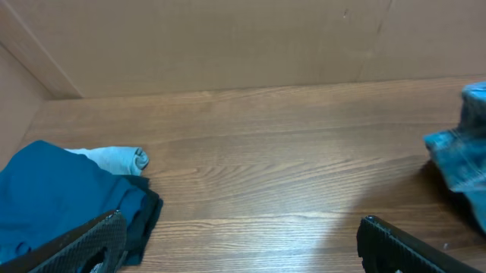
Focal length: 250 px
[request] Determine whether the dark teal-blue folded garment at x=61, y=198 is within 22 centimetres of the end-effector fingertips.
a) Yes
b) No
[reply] b
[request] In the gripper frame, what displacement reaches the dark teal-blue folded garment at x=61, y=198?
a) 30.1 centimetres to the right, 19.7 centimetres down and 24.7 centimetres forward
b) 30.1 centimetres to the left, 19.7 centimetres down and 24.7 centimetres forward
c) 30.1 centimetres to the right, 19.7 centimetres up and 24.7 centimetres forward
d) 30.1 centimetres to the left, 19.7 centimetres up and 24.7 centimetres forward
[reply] b
